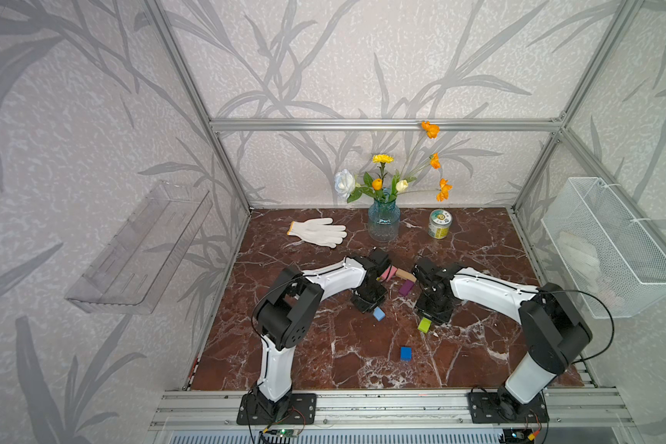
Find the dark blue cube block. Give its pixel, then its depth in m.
(406, 353), 0.847 m
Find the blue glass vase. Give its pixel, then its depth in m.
(384, 217), 1.034 m
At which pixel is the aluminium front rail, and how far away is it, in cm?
(336, 408), 76.5 cm
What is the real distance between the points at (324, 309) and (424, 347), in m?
0.34
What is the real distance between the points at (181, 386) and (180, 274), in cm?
32.7
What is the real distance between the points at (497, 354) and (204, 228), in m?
1.03
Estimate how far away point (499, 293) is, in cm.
54.2
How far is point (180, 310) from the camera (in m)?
0.85
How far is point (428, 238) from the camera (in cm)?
113.8
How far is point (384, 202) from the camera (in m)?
1.02
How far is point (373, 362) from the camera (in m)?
0.83
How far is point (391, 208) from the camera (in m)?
1.02
